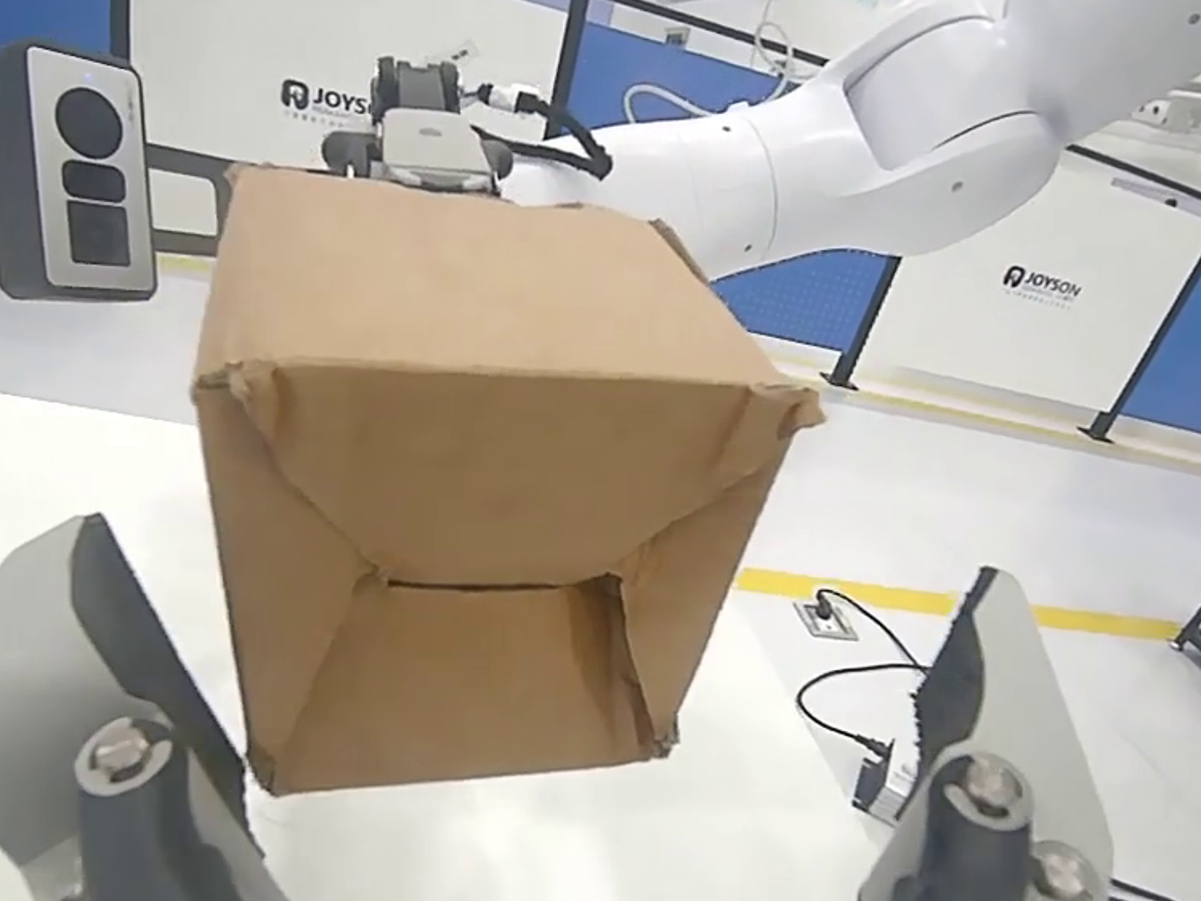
Quick check: width of the cardboard seen at (496, 443)?
=> About 8.3cm.
Estimate the distance between the camera and the cardboard seen at (496, 443).
=> About 10.6cm.
